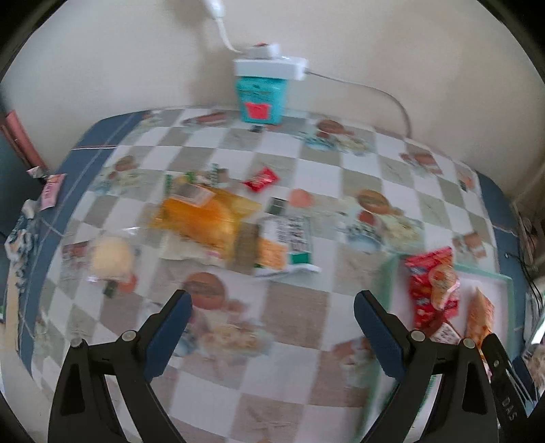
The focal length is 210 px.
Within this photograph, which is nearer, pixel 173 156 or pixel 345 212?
pixel 345 212

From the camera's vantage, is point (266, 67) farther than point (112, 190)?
No

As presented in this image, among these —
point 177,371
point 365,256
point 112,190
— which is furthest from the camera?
point 112,190

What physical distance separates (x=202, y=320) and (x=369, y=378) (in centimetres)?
18.8

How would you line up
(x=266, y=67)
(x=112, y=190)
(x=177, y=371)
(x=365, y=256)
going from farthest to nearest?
(x=112, y=190) → (x=266, y=67) → (x=365, y=256) → (x=177, y=371)

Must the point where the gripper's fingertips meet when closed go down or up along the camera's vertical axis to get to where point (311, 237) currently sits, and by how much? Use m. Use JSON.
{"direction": "up", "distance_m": 0.031}

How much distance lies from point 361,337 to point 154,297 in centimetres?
23.4

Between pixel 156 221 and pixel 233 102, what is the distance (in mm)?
322

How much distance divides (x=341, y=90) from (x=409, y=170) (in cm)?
19.5

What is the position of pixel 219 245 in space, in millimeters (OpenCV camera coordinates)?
(-53, 11, 209)

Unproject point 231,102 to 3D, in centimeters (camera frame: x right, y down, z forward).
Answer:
(-8.7, -28.4, 38.0)

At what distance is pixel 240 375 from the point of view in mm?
171

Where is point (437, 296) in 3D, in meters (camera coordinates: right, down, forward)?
(0.177, 0.066, 0.163)

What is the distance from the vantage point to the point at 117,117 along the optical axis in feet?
1.381

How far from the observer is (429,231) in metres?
0.242

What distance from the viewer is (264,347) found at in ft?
0.607

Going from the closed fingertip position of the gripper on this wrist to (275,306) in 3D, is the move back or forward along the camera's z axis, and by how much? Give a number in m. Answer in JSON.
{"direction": "forward", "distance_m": 0.075}

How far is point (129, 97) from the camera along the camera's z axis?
1.230ft

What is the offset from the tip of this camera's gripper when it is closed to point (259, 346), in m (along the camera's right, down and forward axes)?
(-0.012, 0.076, 0.055)

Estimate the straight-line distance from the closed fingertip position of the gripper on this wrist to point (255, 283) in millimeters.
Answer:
89

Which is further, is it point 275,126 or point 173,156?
point 275,126

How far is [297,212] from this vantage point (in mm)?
256

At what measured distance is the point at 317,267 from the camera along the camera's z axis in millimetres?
202

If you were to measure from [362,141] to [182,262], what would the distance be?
1.151 ft

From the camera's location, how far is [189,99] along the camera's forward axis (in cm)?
38.3

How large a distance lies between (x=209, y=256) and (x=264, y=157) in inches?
6.92

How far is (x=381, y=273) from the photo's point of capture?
0.717 ft
